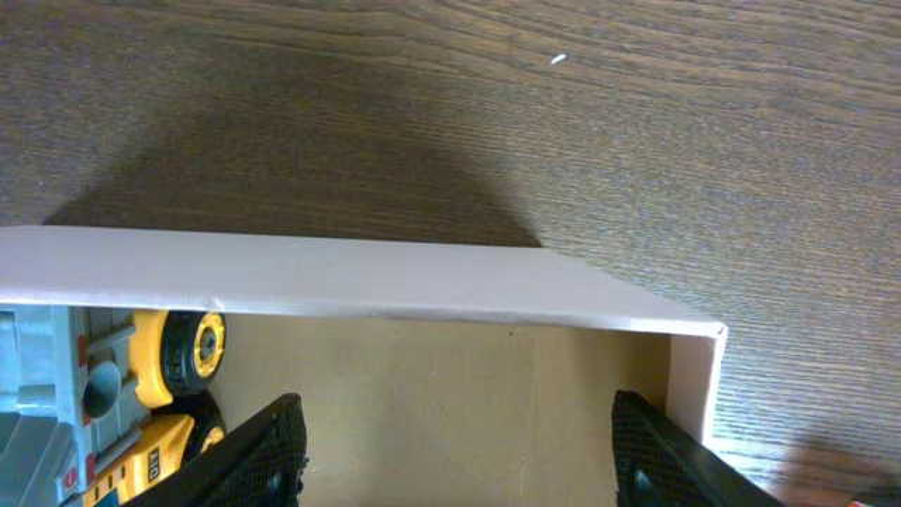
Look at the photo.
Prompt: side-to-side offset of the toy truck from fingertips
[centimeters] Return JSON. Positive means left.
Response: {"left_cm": 8.5}

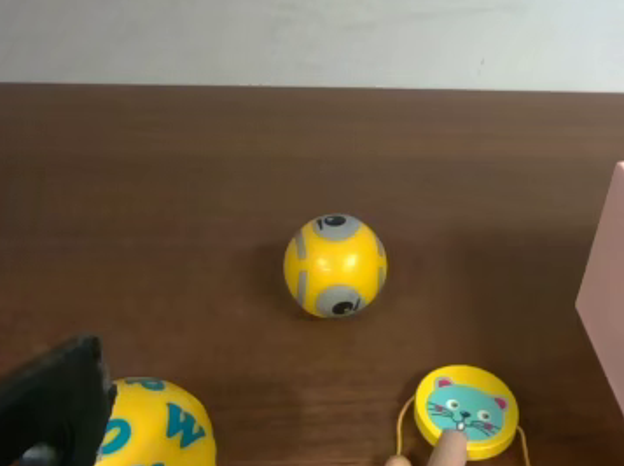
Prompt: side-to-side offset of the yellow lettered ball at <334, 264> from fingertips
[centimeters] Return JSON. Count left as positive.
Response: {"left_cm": 2.6}

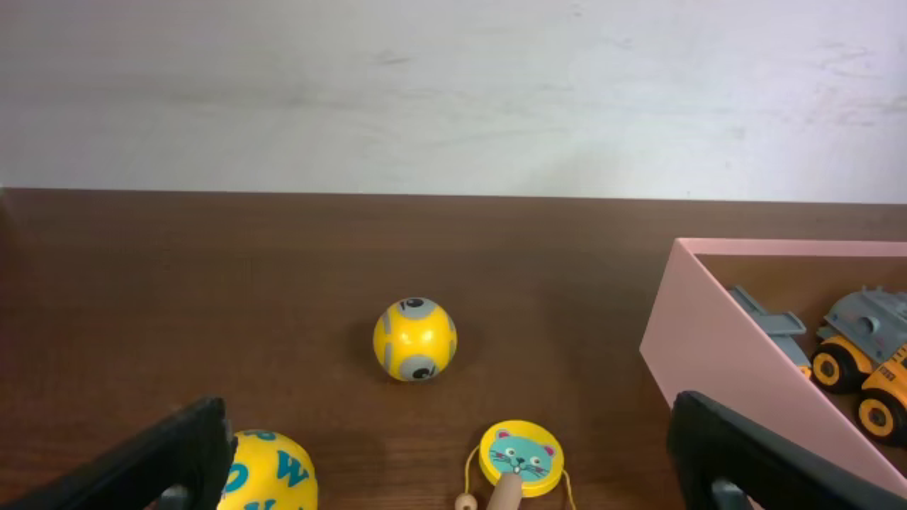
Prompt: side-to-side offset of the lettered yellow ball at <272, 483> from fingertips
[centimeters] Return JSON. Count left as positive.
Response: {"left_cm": 7.7}

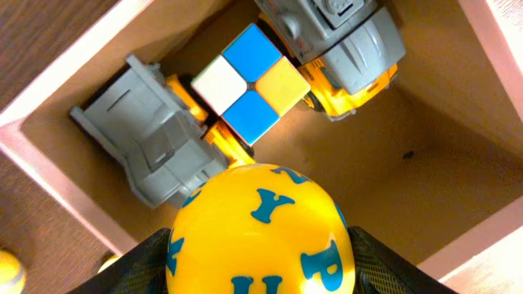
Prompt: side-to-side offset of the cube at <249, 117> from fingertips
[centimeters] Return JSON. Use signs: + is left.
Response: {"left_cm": 0.7}

